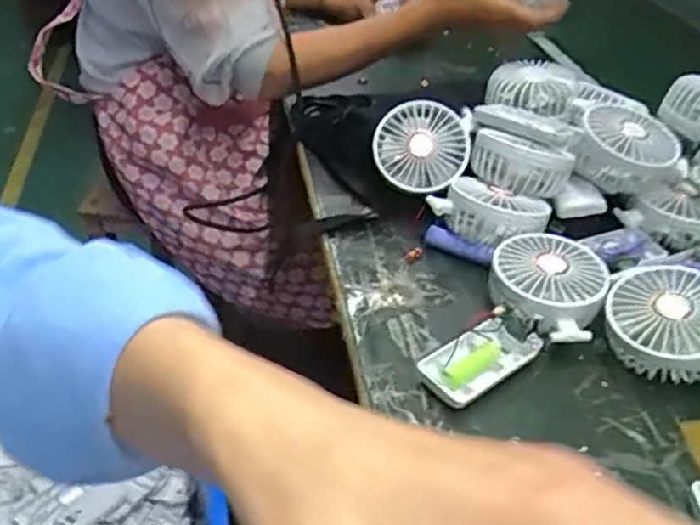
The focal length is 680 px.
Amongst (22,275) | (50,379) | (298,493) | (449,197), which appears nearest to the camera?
(298,493)

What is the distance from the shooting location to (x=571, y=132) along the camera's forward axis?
1.934 feet

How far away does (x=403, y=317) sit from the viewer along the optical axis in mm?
536

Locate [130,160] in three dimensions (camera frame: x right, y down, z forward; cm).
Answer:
(-28.9, -13.4, 88.6)

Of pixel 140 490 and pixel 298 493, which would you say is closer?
pixel 298 493

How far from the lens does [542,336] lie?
50.7 centimetres

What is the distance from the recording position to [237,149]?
89.4 cm

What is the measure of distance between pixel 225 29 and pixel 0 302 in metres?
0.535

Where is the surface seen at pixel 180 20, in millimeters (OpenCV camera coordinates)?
(-189, -269, 751)

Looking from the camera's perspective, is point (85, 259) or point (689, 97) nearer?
point (85, 259)

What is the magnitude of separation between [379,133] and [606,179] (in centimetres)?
20.6

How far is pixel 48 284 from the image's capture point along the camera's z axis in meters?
0.275

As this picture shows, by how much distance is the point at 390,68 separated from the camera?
1.022m

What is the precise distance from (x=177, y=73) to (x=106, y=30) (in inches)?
4.04

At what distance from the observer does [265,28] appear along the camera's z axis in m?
0.723

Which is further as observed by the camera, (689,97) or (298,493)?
(689,97)

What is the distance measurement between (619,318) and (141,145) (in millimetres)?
616

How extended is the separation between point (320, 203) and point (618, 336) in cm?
31.8

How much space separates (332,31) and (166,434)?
0.646 metres

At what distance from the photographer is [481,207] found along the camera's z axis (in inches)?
22.23

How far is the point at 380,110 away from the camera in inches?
28.37

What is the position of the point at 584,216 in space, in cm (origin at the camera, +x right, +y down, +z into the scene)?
(20.9, -4.1, 61.3)

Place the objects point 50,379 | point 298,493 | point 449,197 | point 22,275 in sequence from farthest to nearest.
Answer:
point 449,197 > point 22,275 > point 50,379 > point 298,493
